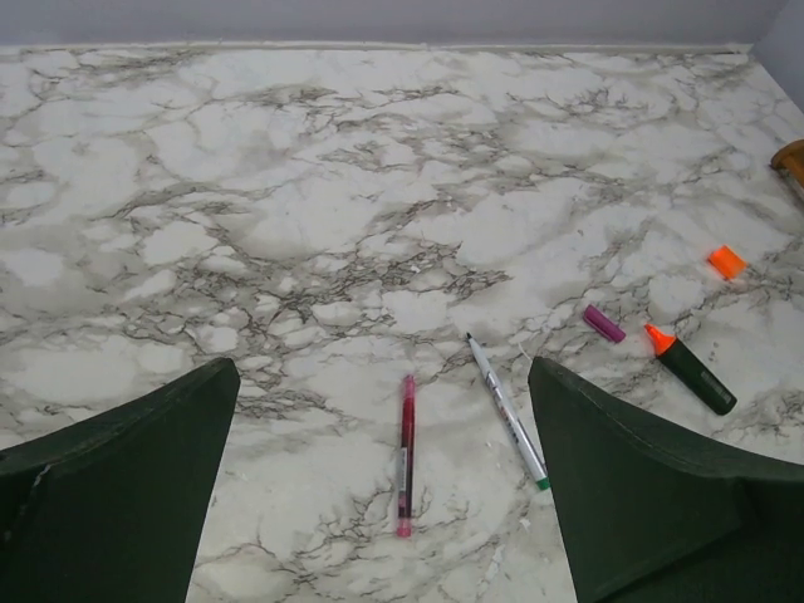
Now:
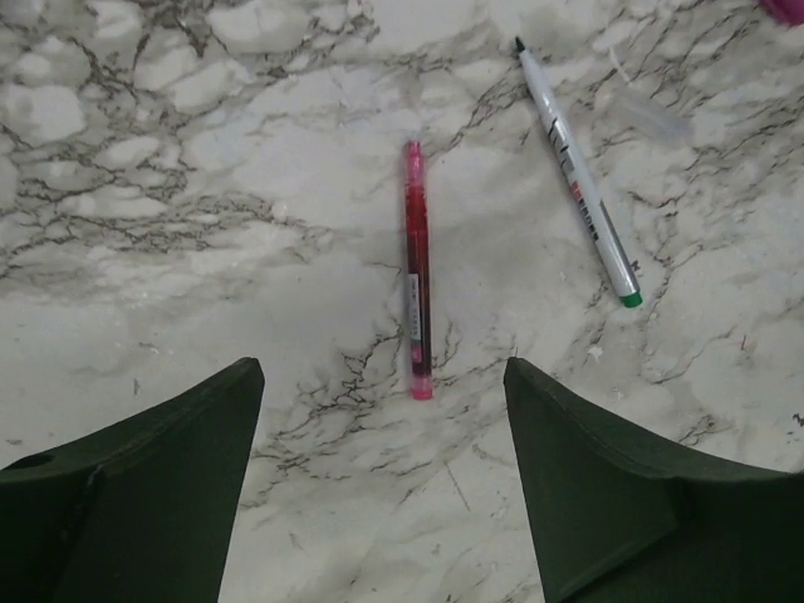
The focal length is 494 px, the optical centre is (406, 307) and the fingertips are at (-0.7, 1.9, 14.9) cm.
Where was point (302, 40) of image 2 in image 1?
[356, 322]
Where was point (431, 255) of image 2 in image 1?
[415, 441]
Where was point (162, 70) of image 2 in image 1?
[283, 327]
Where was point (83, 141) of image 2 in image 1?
[233, 354]
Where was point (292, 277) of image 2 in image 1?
[329, 443]
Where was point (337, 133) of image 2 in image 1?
[368, 367]
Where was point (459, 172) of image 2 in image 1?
[434, 396]
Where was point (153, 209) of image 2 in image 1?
[259, 393]
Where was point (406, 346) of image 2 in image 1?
[395, 498]
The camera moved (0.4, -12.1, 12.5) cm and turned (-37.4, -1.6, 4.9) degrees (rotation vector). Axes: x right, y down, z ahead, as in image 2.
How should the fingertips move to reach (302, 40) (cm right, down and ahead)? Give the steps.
Same point in image 1: (356, 322)
Lens distortion: small
With the camera's turn undone = (356, 322) rotated by (37.4, 1.6, -4.9) degrees = (346, -41)
Parallax in y = -41 - 40 = -81 px
Pixels from centre = -41 - 307 = -348 px
Depth = (focal length * move down - pixels from centre * move ahead) / parallax = (494 * (-12.1) - (-348) * 12.5) / (-81) = (-5977.4 - (-4350)) / (-81) = -1627.4 / (-81) = 20.1 cm
Right of the camera: about -4.3 cm
Down from the camera: about -11.0 cm
From the fingertips = (right, down, depth) - fingertips = (-4.3, -11.0, 20.1) - (-0.7, 1.9, 14.9) = (-3.6, -12.9, 5.2) cm
Is that point where the fingertips would close? no
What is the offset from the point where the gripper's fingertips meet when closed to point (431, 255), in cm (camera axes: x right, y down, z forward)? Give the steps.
Same point in image 1: (415, 441)
Lens distortion: small
With the camera's turn undone = (415, 441) rotated by (37.4, 1.6, -4.9) degrees = (427, 104)
Parallax in y = 104 - 255 = -151 px
Pixels from centre = 104 - 307 = -203 px
Depth = (focal length * move down - pixels from centre * move ahead) / parallax = (494 * (-12.1) - (-203) * 12.5) / (-151) = (-5977.4 - (-2537.5)) / (-151) = -3439.9 / (-151) = 22.8 cm
Right of the camera = (x - centre x) * depth / focal length = (431 - 406) * 22.8 / 494 = 1.2 cm
Down from the camera = (y - centre y) * depth / focal length = (255 - 307) * 22.8 / 494 = -2.4 cm
From the fingertips = (right, down, depth) - fingertips = (1.2, -2.4, 22.8) - (-0.7, 1.9, 14.9) = (1.9, -4.3, 7.9) cm
Is that point where the fingertips would close? no
